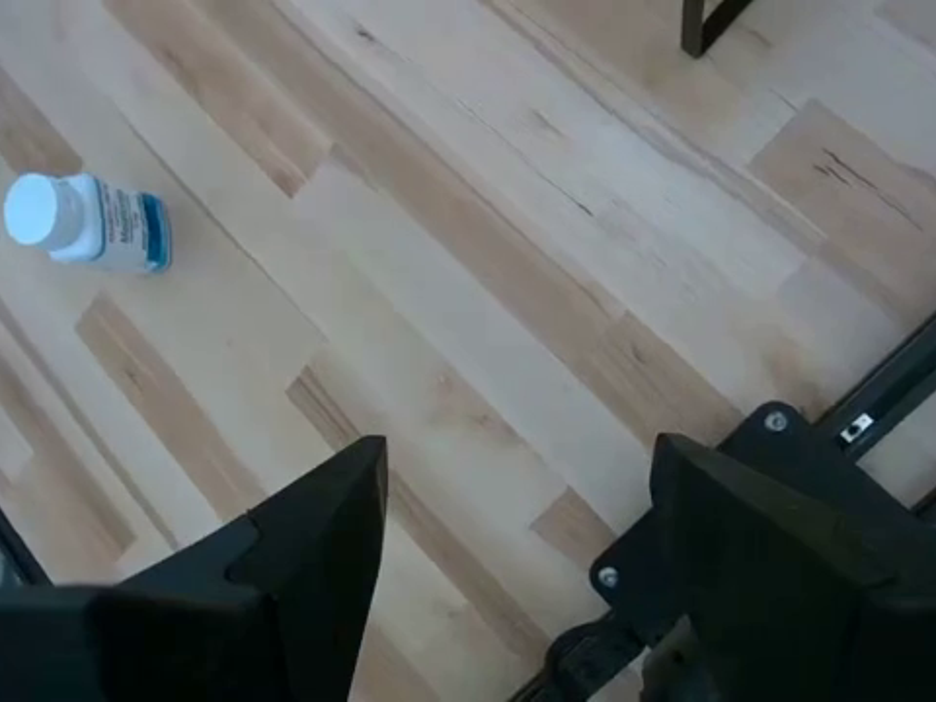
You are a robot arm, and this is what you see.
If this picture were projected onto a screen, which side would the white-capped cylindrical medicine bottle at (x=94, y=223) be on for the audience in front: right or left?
left
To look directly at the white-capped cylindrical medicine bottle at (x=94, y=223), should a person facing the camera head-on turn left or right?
right
